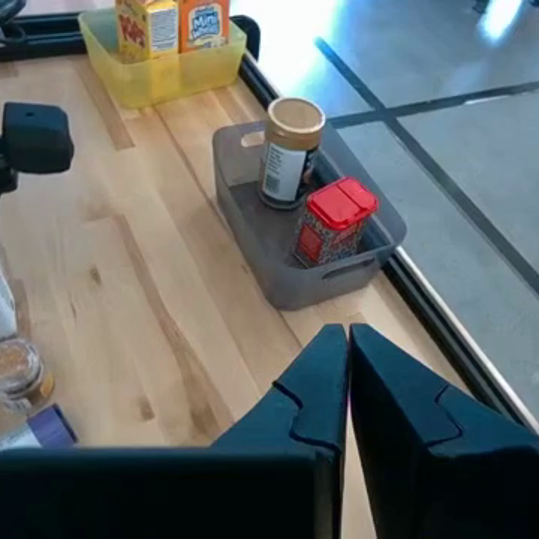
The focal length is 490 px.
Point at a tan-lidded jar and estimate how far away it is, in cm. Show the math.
Position in the image: (298, 119)
Endpoints: (284, 208), (299, 98)
Size in the image = sqrt((299 - 284)**2 + (208 - 98)**2) = 111 px
Actual size ~ 11.7 cm
Distance from the camera = focal length * actual size / size in the image = 490 * 11.7 / 111 = 51.6 cm
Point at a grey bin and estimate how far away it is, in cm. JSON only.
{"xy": [298, 286], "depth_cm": 44.8}
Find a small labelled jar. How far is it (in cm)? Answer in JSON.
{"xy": [15, 375], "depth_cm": 34.4}
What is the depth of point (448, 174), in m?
2.068
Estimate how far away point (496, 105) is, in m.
2.479
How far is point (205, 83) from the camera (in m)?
0.656
